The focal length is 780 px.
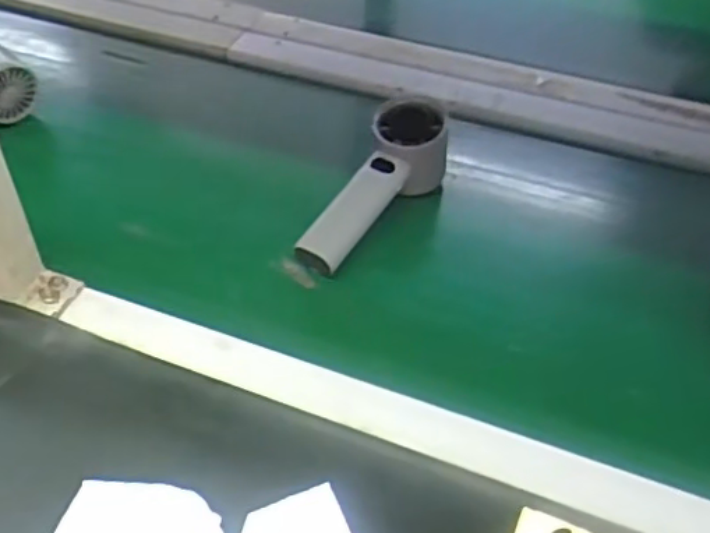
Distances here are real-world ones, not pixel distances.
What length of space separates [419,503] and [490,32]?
1.261 meters

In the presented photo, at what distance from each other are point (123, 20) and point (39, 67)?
11.1 cm

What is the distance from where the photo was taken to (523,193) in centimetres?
61.9

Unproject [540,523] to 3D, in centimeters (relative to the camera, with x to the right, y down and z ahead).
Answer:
(9.6, 13.4, 41.1)

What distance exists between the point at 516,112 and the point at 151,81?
13.38 inches

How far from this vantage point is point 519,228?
58.3cm

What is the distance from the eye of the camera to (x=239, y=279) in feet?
1.787

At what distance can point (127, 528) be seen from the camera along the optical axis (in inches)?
16.25

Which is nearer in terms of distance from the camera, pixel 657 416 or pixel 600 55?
pixel 657 416

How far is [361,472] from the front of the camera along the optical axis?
1.430ft

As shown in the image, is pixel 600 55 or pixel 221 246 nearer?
pixel 221 246

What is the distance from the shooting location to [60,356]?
1.591 feet

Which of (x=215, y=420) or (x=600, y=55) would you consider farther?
(x=600, y=55)

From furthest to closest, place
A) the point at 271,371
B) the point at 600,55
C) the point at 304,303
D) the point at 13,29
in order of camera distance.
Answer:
the point at 600,55, the point at 13,29, the point at 304,303, the point at 271,371

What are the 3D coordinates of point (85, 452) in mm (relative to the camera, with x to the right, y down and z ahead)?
(-154, 107, 443)

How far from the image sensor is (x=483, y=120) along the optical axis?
2.288 feet

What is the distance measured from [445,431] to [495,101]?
34.8 cm

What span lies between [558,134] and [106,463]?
461 millimetres

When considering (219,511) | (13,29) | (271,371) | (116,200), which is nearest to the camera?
(219,511)

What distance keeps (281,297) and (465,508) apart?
19.1 cm

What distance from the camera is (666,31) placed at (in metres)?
1.332

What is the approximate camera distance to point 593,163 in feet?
2.161

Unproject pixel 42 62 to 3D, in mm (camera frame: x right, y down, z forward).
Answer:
(-297, -194, 733)
